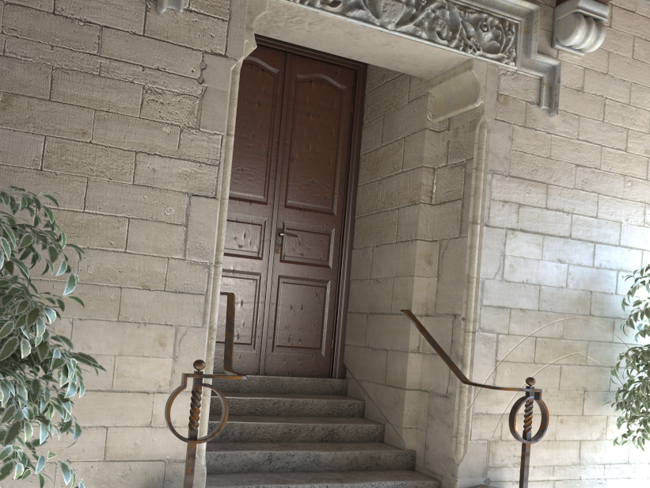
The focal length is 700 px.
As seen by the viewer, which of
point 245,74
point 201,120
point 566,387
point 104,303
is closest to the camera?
point 104,303

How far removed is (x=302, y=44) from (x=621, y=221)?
2.02 meters

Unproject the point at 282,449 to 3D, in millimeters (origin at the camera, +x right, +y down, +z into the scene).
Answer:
(-214, 1026, 3449)

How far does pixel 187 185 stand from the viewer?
291 centimetres

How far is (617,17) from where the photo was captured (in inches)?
158

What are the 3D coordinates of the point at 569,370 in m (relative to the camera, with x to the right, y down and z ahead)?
(1.32, 0.68, 3.72)

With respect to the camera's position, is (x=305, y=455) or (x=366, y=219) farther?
(x=366, y=219)

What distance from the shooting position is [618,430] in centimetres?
385

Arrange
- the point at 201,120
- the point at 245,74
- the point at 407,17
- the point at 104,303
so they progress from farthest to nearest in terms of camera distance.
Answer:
1. the point at 245,74
2. the point at 407,17
3. the point at 201,120
4. the point at 104,303

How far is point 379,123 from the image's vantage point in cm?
440

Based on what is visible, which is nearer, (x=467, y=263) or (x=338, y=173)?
(x=467, y=263)

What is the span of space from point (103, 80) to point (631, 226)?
114 inches

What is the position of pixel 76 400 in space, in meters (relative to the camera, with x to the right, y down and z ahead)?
(-0.95, 0.60, 2.67)

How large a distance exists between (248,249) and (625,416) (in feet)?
7.52

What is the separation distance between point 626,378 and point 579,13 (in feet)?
6.53

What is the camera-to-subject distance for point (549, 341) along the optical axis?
3675mm

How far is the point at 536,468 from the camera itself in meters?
3.59

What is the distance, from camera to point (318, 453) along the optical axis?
3.48 metres

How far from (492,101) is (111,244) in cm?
202

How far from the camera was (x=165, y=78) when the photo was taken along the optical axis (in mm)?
2907

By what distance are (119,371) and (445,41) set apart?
2.16 metres

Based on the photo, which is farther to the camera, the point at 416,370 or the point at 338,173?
the point at 338,173

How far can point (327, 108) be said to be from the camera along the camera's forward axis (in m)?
4.55
